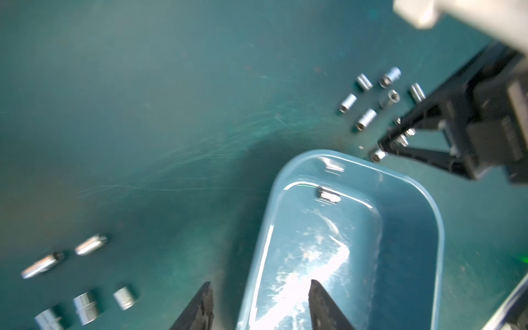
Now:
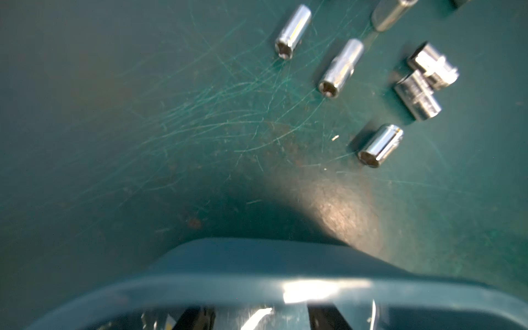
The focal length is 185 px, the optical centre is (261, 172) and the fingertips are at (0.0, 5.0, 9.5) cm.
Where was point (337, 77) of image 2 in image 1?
[364, 122]
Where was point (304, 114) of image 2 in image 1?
[348, 135]
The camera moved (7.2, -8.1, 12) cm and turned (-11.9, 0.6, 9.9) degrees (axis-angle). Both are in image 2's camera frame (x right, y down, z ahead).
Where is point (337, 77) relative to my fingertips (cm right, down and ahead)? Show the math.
Same point in image 1: (364, 122)
Lens distortion: small
Corrected for the turn = (364, 122) rotated by (11.9, -0.6, -9.9) degrees = (357, 59)
Shift in x = 357 − 337 = 20 px
Pixels from centre = 357 − 261 = 96 px
Depth = (focal length × move right − pixels from centre × move ahead) ÷ shift = (185 × 7.2 − 96 × 12) ÷ 20 = (1332 − 1152) ÷ 20 = 180 ÷ 20 = 9.0 cm
Right of the camera ≈ 3.7 cm
Down from the camera ≈ -4.3 cm
Offset = (right, down, depth) − fingertips = (3.7, -4.3, 9.0) − (0.0, 5.0, 9.5) = (3.7, -9.3, -0.5) cm
Between the fingers? no
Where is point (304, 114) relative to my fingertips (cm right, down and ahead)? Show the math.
Same point in image 1: (348, 135)
Lens distortion: small
Corrected for the turn = (348, 135) rotated by (11.9, -0.6, -9.9) degrees = (340, 77)
Shift in y = 77 − 114 = -37 px
Pixels from centre = 77 − 172 = -95 px
Depth = (focal length × move down − pixels from centre × move ahead) ÷ shift = (185 × (-8.1) − (-95) × 12) ÷ (-37) = (-1498.5 − (-1140)) ÷ (-37) = -358.5 ÷ (-37) = 9.7 cm
Right of the camera ≈ 2.2 cm
Down from the camera ≈ -2.9 cm
Offset = (right, down, depth) − fingertips = (2.2, -2.9, 9.7) − (0.0, 5.0, 9.5) = (2.2, -7.9, 0.2) cm
Between the fingers? no
